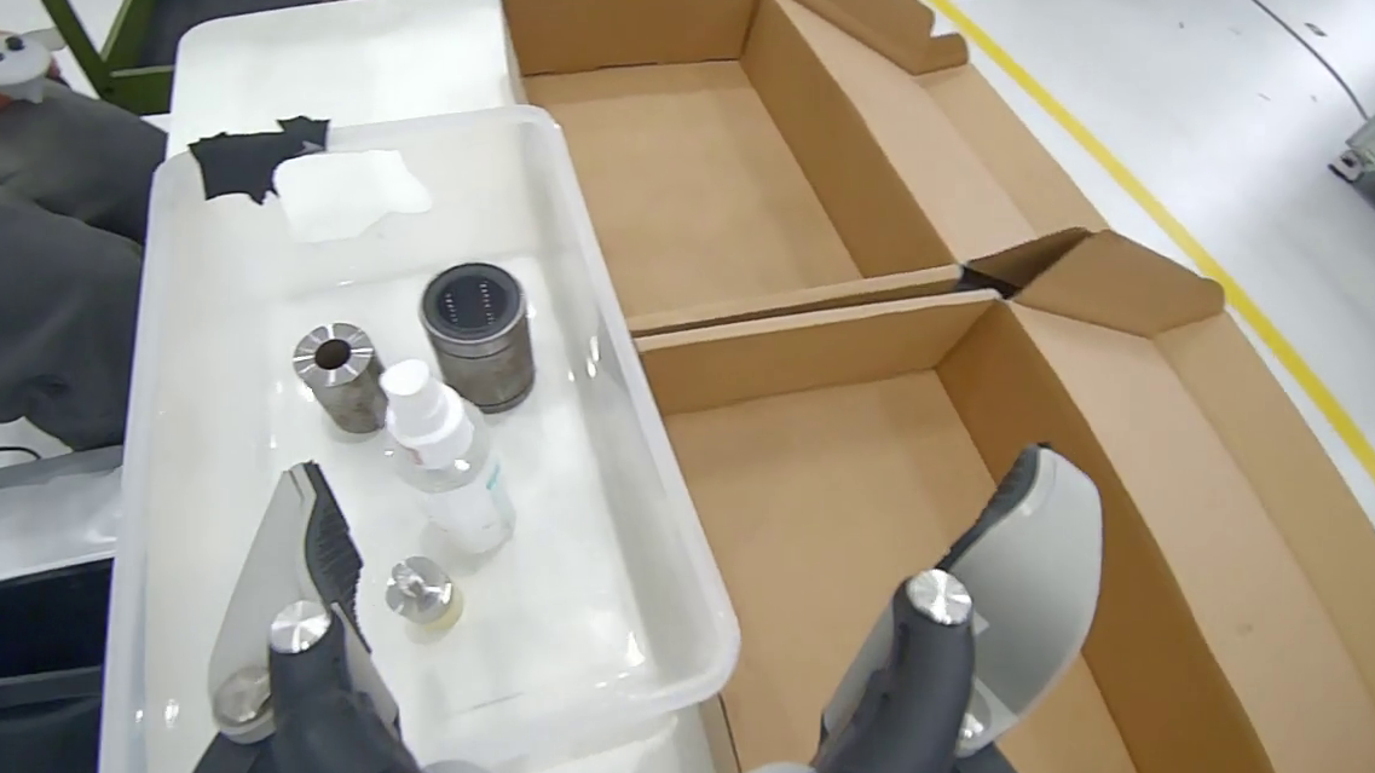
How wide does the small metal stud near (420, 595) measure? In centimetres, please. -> 2.8 cm wide.
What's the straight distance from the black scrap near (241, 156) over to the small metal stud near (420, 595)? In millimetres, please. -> Around 235 mm, point to point.
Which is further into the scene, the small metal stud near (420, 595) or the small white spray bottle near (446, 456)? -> The more distant is the small metal stud.
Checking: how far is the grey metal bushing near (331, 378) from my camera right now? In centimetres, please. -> It's 27.8 cm away.
